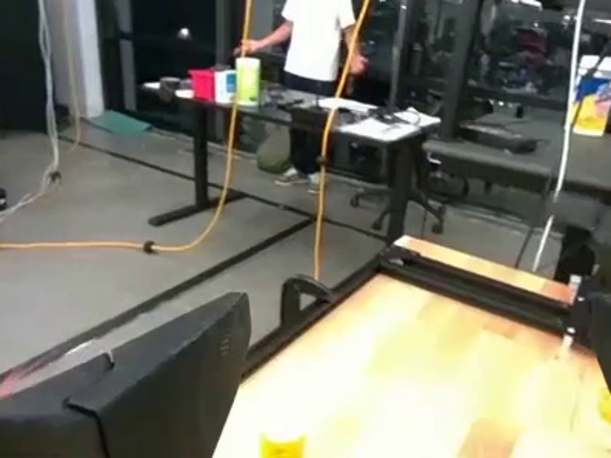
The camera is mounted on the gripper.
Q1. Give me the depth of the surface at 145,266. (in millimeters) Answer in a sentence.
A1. Along the camera's viewing axis, the surface at 145,266 is 2656 millimeters out.

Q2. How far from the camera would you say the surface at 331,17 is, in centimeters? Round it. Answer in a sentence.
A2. The surface at 331,17 lies at roughly 316 centimeters from the camera.

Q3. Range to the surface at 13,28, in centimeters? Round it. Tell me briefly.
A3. The surface at 13,28 is at a depth of 399 centimeters.

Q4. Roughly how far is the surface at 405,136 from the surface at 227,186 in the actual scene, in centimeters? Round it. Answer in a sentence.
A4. The actual distance between the surface at 405,136 and the surface at 227,186 is close to 173 centimeters.

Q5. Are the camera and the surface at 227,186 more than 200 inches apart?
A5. No.

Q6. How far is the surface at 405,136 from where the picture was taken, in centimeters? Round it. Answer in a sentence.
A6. Seen from the camera, the surface at 405,136 lies at a depth of 216 centimeters.

